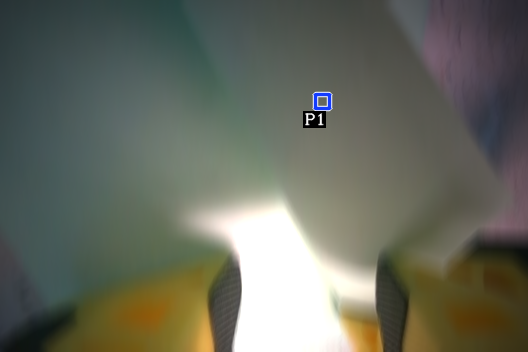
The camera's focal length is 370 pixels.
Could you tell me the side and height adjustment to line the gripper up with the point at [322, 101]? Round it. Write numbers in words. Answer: Right: zero centimetres and up: five centimetres
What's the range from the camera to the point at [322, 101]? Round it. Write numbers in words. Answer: Seven centimetres
